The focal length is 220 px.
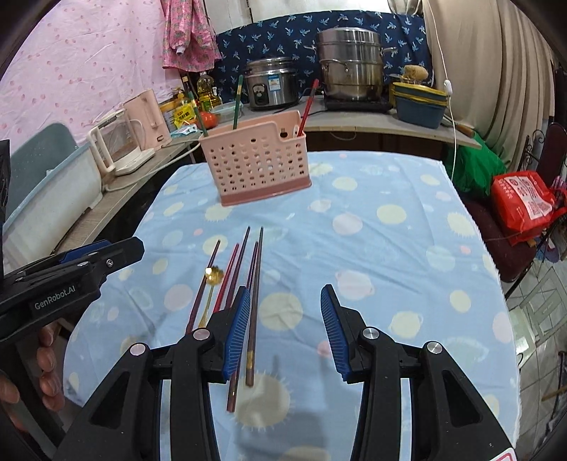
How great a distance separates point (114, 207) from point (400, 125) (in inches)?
35.63

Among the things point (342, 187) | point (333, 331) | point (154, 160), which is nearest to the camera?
point (333, 331)

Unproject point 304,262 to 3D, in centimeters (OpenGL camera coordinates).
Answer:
(2.7, -3.3, -29.6)

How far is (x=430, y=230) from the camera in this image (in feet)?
0.973

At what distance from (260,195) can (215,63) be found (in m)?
1.170

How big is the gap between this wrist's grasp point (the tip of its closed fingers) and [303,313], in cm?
12.7

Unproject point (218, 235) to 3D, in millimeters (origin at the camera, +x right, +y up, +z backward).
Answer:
(-115, 5, -368)

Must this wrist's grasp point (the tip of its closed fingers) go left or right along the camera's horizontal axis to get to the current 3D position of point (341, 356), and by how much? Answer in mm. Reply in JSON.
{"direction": "right", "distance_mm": 20}

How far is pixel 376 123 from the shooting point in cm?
63.2

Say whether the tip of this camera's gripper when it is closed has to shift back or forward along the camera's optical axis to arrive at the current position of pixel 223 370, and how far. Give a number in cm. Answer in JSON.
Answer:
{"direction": "back", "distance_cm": 6.6}

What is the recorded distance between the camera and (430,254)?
0.266 metres

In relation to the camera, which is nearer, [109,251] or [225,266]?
[109,251]

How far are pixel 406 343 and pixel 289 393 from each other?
0.441 feet

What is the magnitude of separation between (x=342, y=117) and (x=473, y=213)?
68.8cm

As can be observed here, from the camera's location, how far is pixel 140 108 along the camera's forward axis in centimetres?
55.3

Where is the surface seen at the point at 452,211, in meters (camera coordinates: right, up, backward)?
(0.312, 0.051, -0.320)

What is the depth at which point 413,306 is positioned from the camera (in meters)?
0.220

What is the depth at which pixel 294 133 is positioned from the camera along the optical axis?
0.397 metres

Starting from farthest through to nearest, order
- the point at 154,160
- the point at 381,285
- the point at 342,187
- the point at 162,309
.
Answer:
the point at 154,160 → the point at 342,187 → the point at 162,309 → the point at 381,285

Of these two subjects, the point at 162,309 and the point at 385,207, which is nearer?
the point at 162,309

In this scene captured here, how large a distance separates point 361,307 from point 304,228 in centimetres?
15.6

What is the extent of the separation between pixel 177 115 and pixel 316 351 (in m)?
1.091

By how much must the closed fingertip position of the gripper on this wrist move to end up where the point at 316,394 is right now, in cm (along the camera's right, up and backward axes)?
(2.9, -11.7, -4.6)

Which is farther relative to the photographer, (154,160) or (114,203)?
(154,160)

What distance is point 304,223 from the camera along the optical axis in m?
0.352

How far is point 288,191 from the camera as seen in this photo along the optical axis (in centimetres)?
42.5

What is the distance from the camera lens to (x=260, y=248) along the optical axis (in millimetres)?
329
